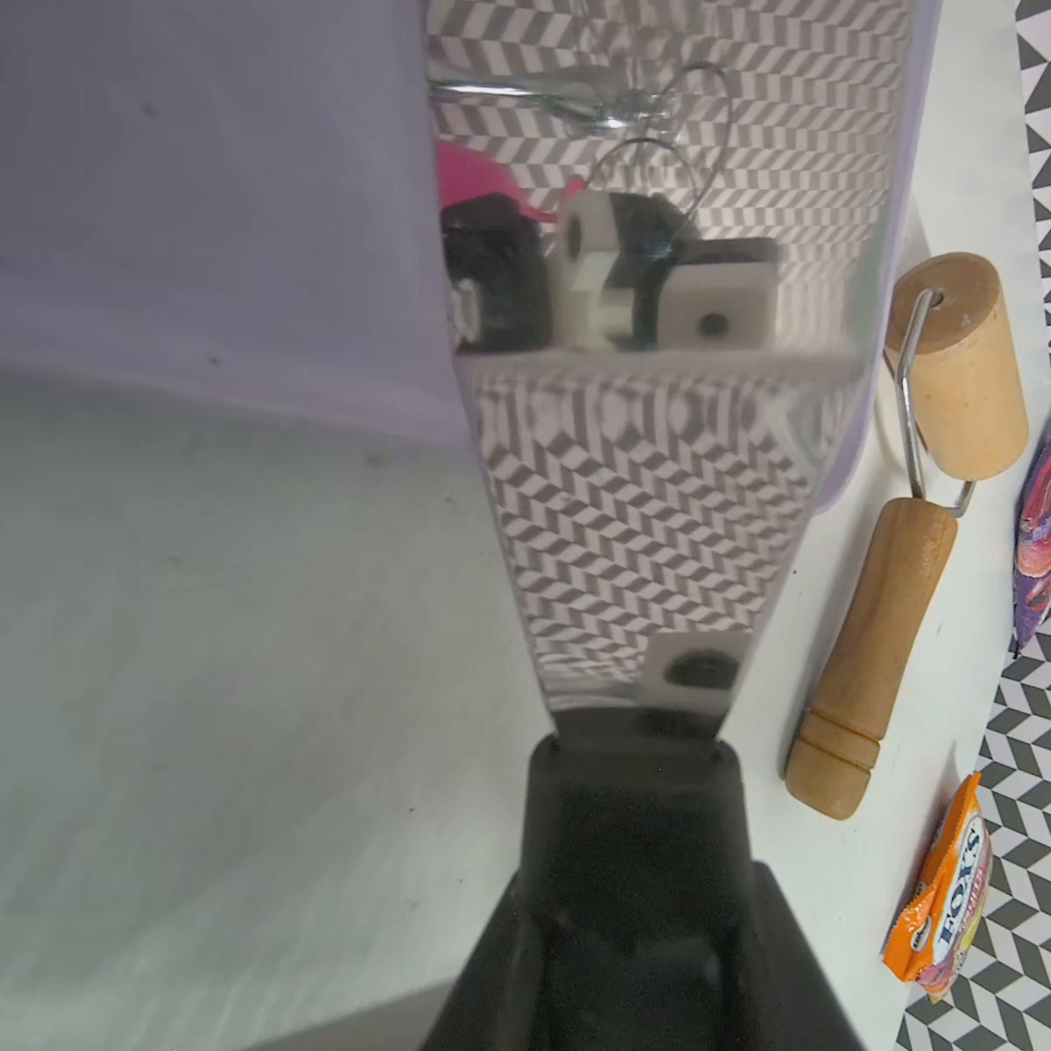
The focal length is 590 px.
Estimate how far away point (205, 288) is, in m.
0.076
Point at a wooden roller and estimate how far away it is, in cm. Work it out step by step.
Location: (843, 728)
Opposite edges: (814, 808), (926, 500)
Span in the image = sqrt((926 - 814)**2 + (808 - 500)**2) = 328 px
Real span ~ 12.2 cm
Distance from the camera = focal length * real span / span in the image = 590 * 12.2 / 328 = 21.9 cm
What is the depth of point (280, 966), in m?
0.107
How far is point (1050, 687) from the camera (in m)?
0.603
